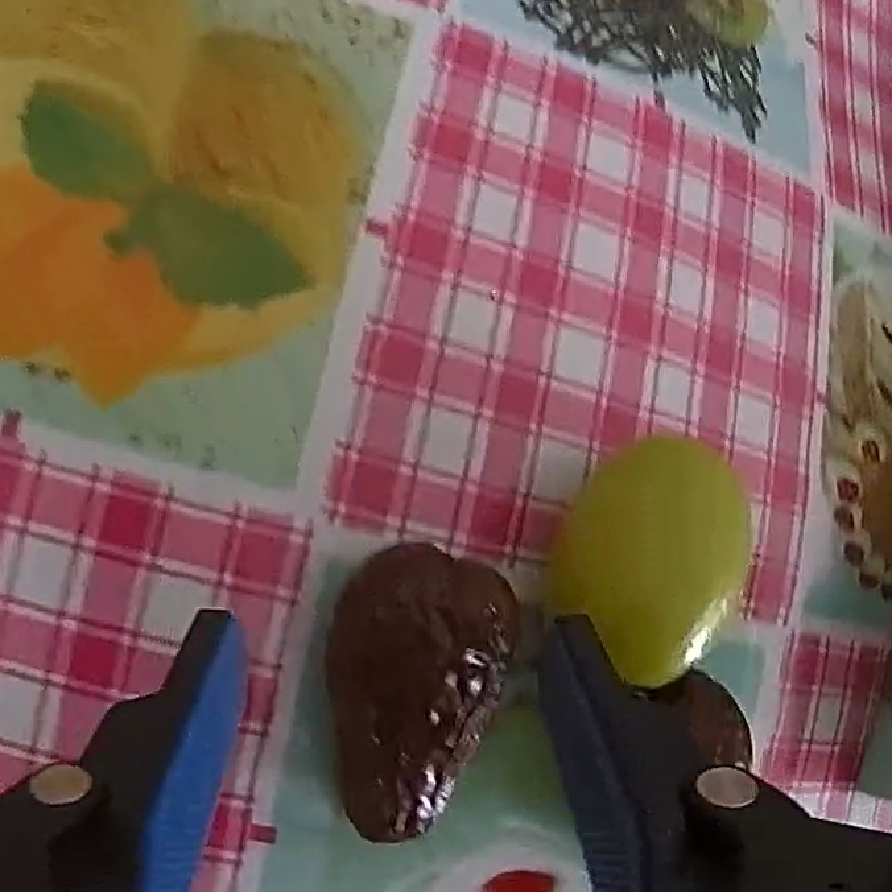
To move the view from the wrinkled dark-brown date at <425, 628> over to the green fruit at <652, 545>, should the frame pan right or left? right
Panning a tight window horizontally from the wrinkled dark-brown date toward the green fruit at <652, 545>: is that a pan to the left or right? right
